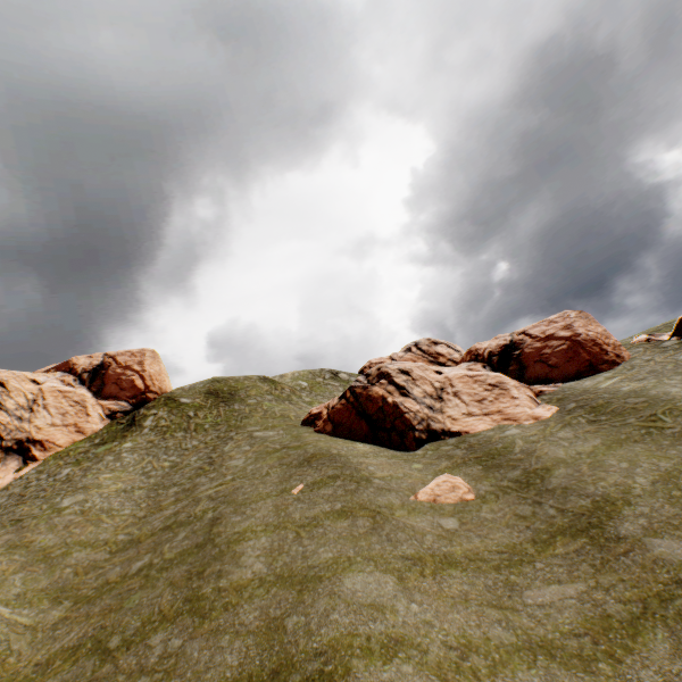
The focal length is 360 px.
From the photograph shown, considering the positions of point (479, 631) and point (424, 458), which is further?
point (424, 458)

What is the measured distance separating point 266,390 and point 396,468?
1026 inches

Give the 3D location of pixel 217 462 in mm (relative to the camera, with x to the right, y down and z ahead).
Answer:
(-8892, 8809, 26454)

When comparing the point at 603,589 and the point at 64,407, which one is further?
the point at 64,407

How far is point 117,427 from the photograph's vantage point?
1480 inches

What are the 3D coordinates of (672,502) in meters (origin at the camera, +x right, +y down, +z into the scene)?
(10.62, 5.21, 11.58)

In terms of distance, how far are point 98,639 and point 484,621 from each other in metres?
12.1

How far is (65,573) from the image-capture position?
16247mm

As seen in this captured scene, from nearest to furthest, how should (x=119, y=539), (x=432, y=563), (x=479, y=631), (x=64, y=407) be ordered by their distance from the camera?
1. (x=479, y=631)
2. (x=432, y=563)
3. (x=119, y=539)
4. (x=64, y=407)

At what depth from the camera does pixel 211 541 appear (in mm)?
15304

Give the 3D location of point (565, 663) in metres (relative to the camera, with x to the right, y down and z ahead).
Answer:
(5.13, 7.38, 8.31)

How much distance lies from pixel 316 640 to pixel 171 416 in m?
32.3

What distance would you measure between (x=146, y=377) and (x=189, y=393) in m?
6.94

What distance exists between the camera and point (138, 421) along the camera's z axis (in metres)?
37.6

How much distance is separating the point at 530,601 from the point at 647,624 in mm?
2562

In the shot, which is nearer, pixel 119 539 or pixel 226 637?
pixel 226 637

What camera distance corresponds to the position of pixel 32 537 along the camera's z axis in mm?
19114

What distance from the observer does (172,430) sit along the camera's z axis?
115 feet

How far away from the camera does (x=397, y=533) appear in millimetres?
13664

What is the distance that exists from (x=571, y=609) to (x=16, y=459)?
4368 cm

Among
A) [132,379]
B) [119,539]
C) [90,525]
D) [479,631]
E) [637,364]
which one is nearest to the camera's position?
[479,631]

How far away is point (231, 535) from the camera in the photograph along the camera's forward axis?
605 inches

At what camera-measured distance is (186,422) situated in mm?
36060
